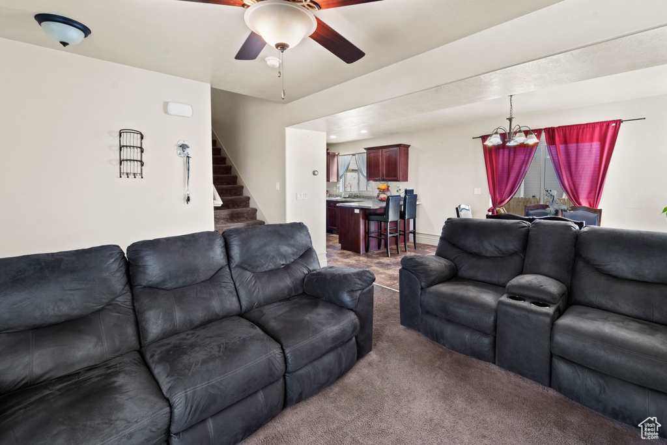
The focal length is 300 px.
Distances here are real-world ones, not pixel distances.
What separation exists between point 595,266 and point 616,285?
177mm

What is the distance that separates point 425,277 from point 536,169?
4441 mm

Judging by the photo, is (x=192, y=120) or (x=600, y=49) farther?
(x=192, y=120)

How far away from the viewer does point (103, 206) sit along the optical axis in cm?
313

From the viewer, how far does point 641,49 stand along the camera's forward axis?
2051mm

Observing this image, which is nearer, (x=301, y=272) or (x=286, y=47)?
(x=286, y=47)

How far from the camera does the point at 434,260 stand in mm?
2764

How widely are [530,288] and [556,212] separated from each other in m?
2.86

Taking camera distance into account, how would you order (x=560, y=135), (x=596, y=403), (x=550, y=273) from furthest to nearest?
(x=560, y=135) → (x=550, y=273) → (x=596, y=403)

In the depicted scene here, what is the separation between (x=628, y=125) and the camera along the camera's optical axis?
4.52m

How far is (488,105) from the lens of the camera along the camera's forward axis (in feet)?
15.8

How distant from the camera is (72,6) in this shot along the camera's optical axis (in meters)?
2.11

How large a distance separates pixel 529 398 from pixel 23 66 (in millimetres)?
4801

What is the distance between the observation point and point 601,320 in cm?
190

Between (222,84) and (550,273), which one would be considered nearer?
(550,273)

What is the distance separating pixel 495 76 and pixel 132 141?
363 centimetres

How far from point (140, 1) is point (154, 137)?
5.38ft

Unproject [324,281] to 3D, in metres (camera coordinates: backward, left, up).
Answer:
(-2.32, 0.07, -0.45)

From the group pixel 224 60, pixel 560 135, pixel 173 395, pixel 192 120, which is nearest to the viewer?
pixel 173 395

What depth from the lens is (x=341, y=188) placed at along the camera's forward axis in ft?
29.6

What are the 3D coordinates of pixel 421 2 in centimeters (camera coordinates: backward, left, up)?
(-206, -60, 151)

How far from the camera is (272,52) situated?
278cm

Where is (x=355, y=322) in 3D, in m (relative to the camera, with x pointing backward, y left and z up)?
(-2.12, -0.16, -0.71)
